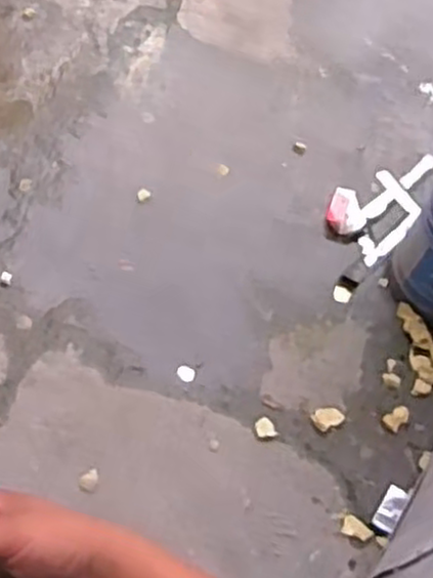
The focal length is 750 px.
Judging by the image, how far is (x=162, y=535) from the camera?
146.7 centimetres

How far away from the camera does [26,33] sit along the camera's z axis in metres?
2.18

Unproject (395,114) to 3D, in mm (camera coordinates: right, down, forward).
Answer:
(506, -497, 2188)

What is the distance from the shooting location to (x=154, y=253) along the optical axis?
1.89m

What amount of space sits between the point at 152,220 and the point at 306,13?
35.53 inches

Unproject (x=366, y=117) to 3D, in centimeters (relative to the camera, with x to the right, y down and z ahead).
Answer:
(42.3, -48.6, 217.2)

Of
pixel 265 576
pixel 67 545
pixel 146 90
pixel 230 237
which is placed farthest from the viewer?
pixel 146 90

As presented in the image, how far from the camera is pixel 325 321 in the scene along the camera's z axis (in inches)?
73.11

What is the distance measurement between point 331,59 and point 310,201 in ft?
1.74

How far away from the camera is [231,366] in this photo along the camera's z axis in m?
1.75

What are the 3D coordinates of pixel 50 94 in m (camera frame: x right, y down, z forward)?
(-0.461, -0.540, 2.054)

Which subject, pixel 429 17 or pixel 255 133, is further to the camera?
pixel 429 17

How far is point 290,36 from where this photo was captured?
229.9 cm

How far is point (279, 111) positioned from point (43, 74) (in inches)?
26.88

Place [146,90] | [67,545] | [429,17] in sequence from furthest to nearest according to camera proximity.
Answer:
1. [429,17]
2. [146,90]
3. [67,545]

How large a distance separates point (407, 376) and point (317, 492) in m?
0.37

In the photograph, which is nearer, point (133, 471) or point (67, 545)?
point (67, 545)

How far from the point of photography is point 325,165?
2.07m

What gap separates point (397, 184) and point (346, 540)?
97.3 cm

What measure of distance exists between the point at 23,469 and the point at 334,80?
1.42 meters

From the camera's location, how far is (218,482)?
1.56 meters

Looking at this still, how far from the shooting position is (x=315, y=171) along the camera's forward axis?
205.7 centimetres

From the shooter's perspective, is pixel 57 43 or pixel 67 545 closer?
pixel 67 545
